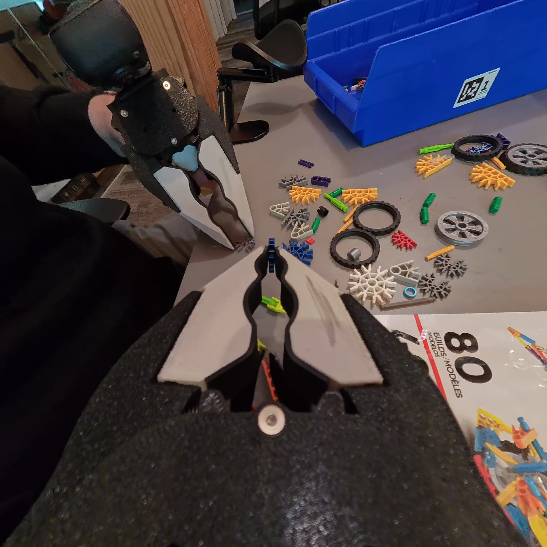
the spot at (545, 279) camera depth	175 millimetres.
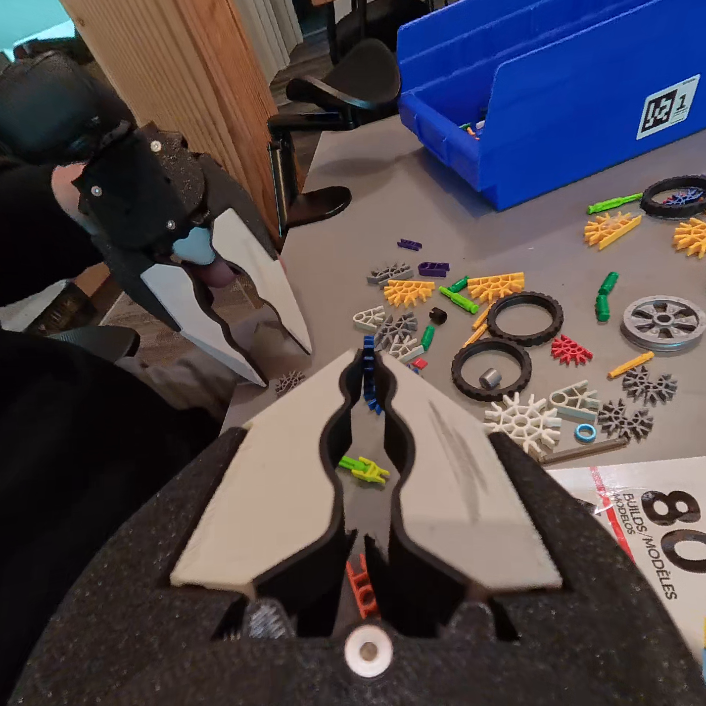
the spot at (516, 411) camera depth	203 millimetres.
